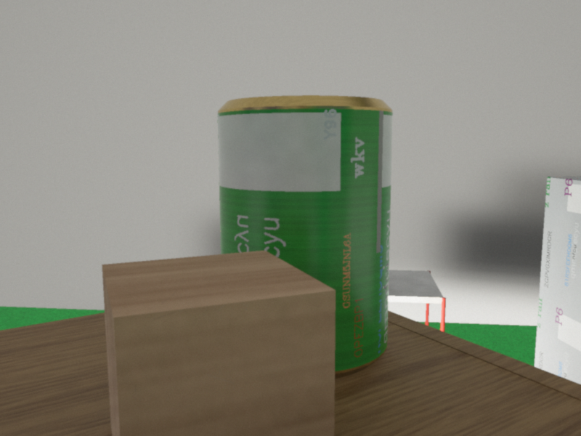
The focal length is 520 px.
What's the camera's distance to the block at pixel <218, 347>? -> 125 mm.
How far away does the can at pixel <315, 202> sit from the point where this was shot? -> 191 mm.
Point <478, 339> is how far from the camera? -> 4192 mm.
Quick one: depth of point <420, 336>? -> 251 mm.
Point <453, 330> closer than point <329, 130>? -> No.
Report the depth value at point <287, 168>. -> 190 mm.
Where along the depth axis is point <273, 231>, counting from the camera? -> 195 mm.
